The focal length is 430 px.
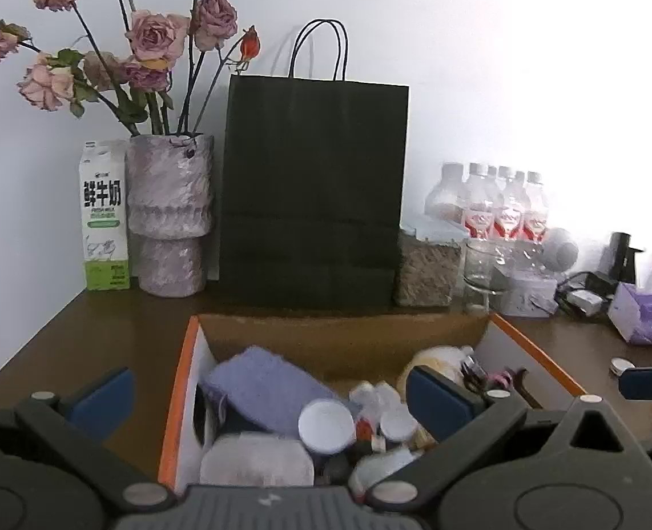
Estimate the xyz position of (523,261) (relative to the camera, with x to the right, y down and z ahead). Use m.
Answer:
(0.355, -0.005, 0.706)

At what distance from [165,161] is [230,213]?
117 mm

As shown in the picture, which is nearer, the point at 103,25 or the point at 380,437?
the point at 380,437

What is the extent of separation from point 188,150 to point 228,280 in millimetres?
195

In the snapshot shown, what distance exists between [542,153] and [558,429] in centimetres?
77.1

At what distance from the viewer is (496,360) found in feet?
1.422

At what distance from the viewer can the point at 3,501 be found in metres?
0.043

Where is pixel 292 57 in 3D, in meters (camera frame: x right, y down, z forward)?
(-0.045, -0.316, 0.598)

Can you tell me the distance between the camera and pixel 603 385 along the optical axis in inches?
17.56

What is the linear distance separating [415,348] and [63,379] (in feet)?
1.244

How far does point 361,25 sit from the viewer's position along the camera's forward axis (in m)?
0.619

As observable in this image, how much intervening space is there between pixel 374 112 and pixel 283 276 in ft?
0.870

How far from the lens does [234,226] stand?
0.587 meters

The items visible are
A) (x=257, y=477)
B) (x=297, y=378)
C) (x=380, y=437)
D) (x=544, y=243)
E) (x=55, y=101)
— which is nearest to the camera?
(x=257, y=477)

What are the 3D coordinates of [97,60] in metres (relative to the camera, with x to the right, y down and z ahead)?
(-0.320, -0.298, 0.500)

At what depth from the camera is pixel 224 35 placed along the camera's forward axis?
45.6 centimetres

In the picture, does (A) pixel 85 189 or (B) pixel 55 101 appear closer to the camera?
(B) pixel 55 101

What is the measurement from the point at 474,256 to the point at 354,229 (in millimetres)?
215

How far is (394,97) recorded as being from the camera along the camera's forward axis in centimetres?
54.9

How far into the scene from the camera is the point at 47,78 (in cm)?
39.4

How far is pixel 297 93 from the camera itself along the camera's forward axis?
554 mm

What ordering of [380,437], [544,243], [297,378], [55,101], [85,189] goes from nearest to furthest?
[380,437] < [297,378] < [55,101] < [85,189] < [544,243]

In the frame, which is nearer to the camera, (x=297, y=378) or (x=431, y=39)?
(x=297, y=378)
